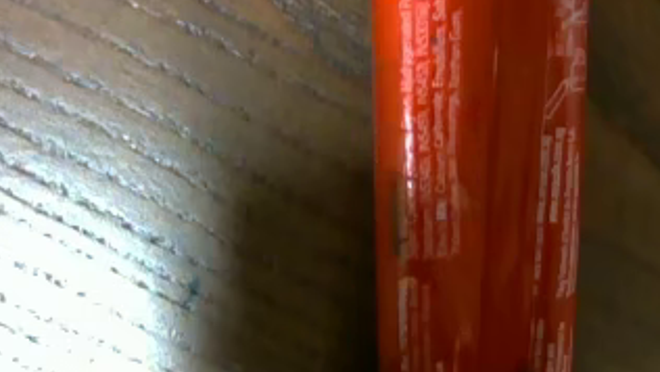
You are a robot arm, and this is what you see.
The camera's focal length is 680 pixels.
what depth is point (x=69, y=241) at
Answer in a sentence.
Point (x=69, y=241) appears at a camera distance of 9.3 cm.

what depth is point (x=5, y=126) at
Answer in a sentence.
Point (x=5, y=126) appears at a camera distance of 9.0 cm.

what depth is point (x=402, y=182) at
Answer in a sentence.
Point (x=402, y=182) appears at a camera distance of 8.3 cm.

